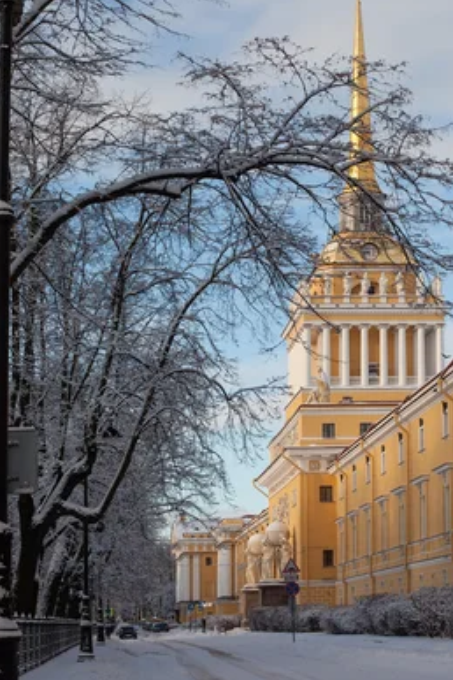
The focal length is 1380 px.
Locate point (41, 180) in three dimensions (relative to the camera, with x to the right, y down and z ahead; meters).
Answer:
(-2.68, -2.31, 19.93)

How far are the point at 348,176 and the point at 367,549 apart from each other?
66.6 m

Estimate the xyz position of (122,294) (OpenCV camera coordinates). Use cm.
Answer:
(-193, -84, 2548)

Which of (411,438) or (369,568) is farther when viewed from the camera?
(369,568)

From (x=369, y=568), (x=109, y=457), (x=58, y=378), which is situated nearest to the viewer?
(x=58, y=378)

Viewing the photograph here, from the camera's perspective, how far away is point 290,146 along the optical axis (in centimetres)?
1525

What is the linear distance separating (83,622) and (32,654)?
26.4 ft

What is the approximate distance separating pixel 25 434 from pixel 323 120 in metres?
5.48

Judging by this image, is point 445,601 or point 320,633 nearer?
point 445,601

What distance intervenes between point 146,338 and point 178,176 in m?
12.6

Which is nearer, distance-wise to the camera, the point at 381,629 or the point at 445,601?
the point at 445,601

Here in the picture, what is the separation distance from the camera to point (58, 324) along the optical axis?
27.0 meters

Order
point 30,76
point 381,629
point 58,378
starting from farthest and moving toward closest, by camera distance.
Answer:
point 381,629
point 58,378
point 30,76

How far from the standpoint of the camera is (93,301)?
26258mm

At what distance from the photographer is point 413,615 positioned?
4390 cm

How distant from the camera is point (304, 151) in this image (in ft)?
50.0

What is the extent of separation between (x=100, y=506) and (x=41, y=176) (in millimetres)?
12595

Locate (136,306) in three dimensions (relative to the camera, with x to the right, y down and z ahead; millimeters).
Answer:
(-1809, -669, 27654)

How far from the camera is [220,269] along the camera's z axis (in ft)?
69.8

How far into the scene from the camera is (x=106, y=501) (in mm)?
30673

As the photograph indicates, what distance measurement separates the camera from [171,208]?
18050 mm

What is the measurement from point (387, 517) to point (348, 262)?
195ft

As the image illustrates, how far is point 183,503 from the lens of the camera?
3438cm
